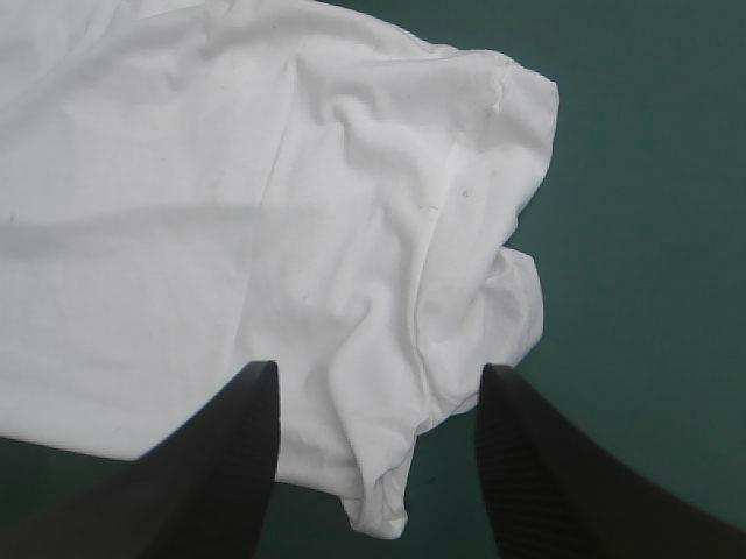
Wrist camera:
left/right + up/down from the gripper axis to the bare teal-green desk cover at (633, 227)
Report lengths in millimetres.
right by 155 mm, down by 36 mm
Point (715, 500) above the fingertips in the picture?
no
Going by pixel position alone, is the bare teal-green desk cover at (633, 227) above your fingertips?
yes
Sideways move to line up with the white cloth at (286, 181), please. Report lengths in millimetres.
left by 58 mm
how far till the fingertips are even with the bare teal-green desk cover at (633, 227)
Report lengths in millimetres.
227 mm
